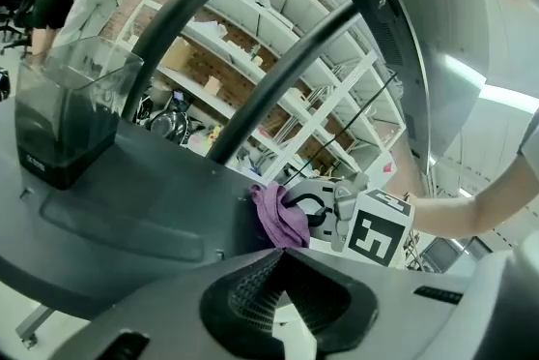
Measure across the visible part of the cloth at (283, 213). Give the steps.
Real span ≈ 7.0 cm
Opposite edges: (260, 225), (299, 207)
Span in pixels = √((299 - 260)² + (225 - 207)²) = 43 px
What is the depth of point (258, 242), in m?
0.193
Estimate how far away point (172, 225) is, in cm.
12.1
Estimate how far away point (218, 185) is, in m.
0.223
